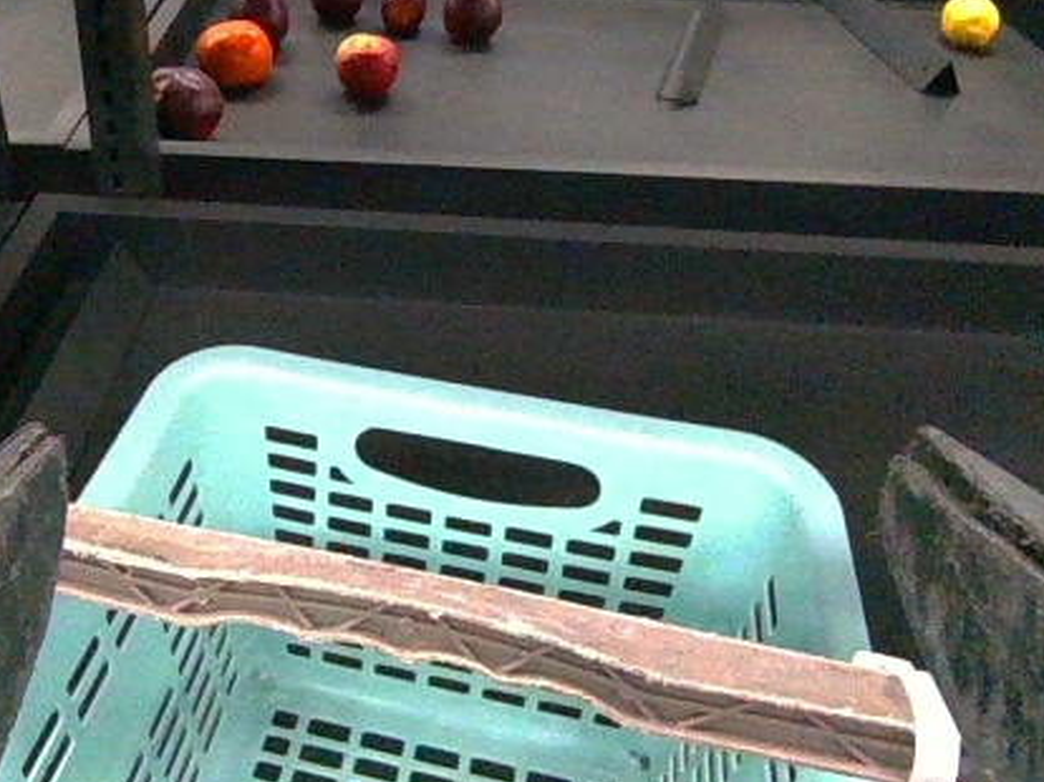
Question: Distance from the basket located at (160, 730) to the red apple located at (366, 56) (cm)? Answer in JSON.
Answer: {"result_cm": 88.4}

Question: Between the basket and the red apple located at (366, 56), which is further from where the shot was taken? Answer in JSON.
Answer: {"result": "red apple"}

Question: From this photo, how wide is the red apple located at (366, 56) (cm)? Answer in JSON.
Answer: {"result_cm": 7.6}

